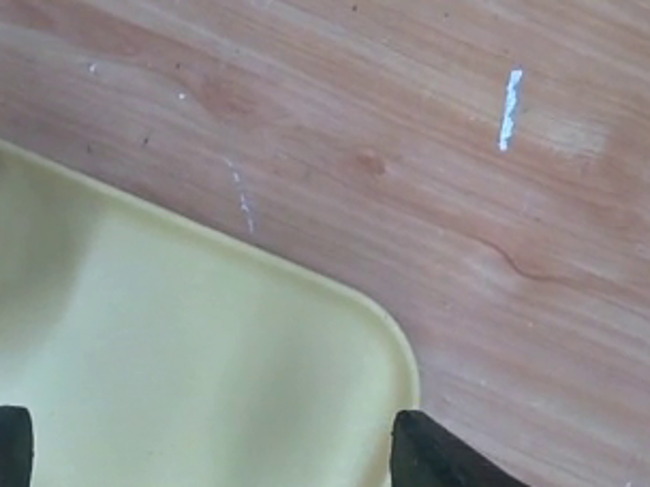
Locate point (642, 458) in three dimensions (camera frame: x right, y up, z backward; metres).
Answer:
(0.103, -0.070, -0.274)

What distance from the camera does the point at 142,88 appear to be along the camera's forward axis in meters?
0.26

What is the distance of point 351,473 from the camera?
25.9cm

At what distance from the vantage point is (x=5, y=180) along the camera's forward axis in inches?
10.01

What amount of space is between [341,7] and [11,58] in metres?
0.10

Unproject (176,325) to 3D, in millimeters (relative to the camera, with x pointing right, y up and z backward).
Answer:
(-47, -26, -258)

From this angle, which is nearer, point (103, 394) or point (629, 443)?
point (103, 394)

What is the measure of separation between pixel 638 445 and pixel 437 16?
0.500 feet

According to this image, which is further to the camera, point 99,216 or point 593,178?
point 593,178

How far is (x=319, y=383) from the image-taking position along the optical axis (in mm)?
261

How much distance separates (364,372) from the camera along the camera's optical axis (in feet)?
0.86

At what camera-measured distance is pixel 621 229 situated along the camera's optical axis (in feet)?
0.91

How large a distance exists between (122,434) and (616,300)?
16.4cm

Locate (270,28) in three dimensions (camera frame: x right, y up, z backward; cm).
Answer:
(-1.8, 6.7, -26.9)

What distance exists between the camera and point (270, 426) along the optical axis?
10.18 inches

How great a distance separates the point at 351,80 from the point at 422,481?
17.1 cm

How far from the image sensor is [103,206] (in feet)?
0.84

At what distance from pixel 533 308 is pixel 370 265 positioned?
54mm

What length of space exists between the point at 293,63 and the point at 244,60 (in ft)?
0.05

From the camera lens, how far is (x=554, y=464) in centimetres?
27.1

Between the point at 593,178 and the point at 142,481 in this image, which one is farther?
the point at 593,178
